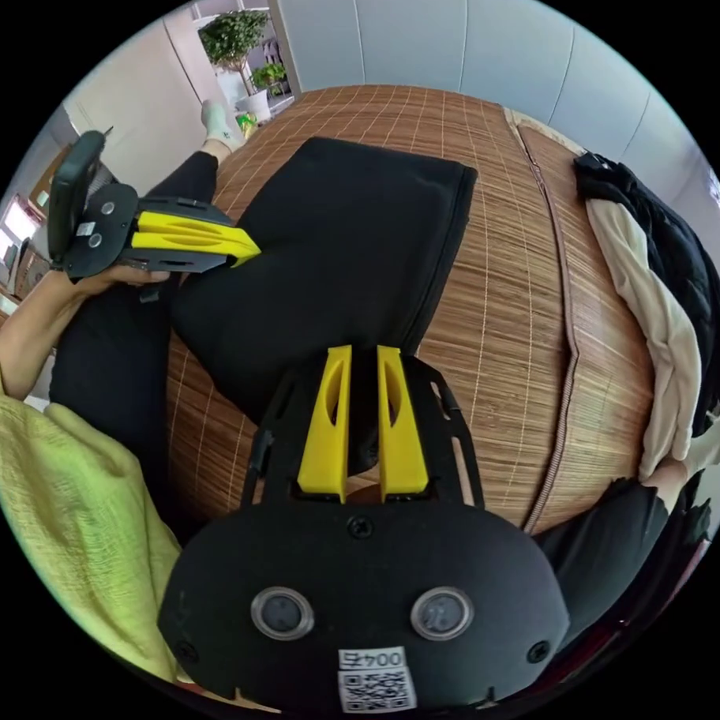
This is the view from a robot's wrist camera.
I want to know how far pixel 470,527 is from the camera. Give it in cm. Just the number.
Answer:
4.2
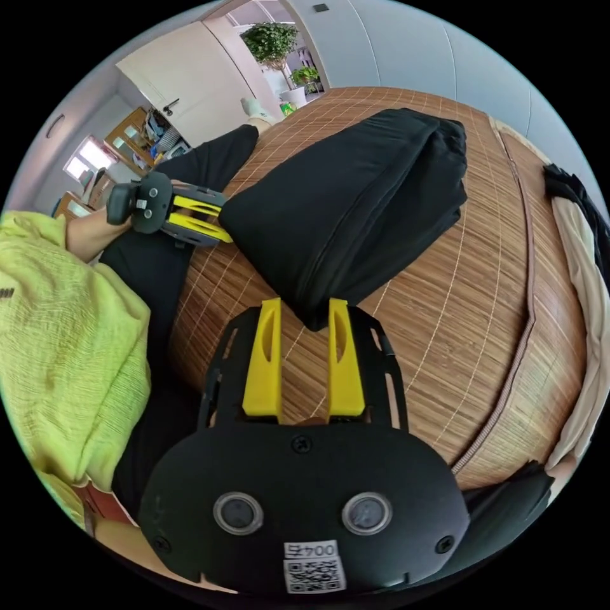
I want to know how far pixel 412,326 is from the camera. Give it in cm. Just the number.
Answer:
17.0
